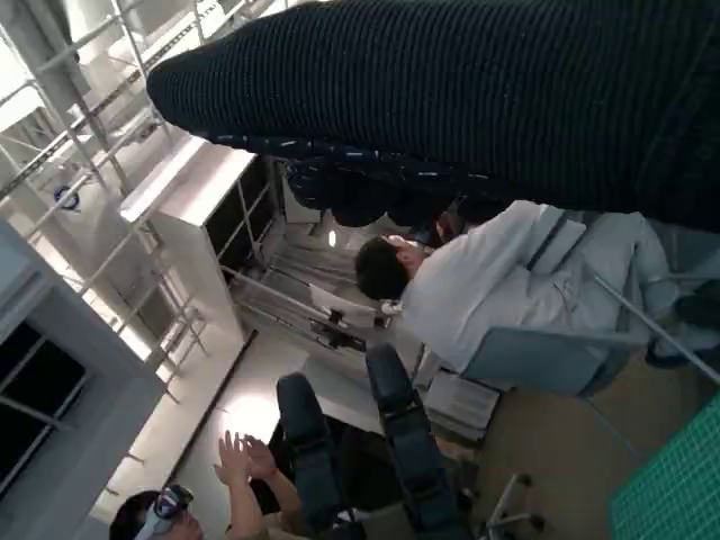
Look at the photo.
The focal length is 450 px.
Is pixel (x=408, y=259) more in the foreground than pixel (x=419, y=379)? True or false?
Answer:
True.
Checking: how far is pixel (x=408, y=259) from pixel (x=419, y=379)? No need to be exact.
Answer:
3.1 m.
